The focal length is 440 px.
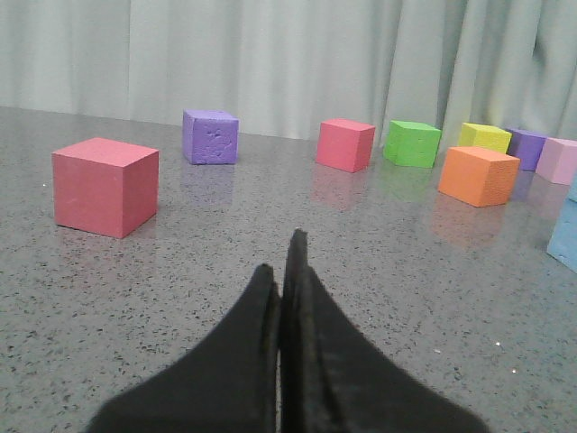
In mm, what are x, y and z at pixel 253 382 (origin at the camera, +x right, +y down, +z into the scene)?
(-5, 27, 64)

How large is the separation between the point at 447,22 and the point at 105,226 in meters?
0.646

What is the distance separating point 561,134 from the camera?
0.817m

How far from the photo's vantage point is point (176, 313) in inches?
10.75

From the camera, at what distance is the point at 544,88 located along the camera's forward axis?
31.24 inches

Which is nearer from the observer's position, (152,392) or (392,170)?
(152,392)

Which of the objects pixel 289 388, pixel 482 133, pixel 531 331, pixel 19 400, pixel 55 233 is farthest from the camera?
pixel 482 133

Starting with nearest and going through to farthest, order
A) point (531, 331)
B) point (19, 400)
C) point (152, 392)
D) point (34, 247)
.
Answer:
point (152, 392) → point (19, 400) → point (531, 331) → point (34, 247)

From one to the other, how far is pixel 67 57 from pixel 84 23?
0.062 metres

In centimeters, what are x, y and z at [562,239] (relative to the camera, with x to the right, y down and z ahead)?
(25.3, 4.0, 41.4)

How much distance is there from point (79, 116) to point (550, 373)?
2.413 ft

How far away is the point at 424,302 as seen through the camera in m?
0.318

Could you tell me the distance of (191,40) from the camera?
2.382 feet

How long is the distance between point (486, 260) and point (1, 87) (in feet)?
2.545

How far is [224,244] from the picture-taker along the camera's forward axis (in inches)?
14.40

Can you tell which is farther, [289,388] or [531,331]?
[531,331]

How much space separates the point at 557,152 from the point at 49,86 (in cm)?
82.9

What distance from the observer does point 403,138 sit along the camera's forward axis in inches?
26.61

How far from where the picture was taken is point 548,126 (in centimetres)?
81.2

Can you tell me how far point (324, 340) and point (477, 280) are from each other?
1.050ft

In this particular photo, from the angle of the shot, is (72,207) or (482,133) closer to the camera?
(72,207)

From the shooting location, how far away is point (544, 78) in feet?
2.587

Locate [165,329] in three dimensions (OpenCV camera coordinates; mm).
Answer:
(-72, 77, 257)
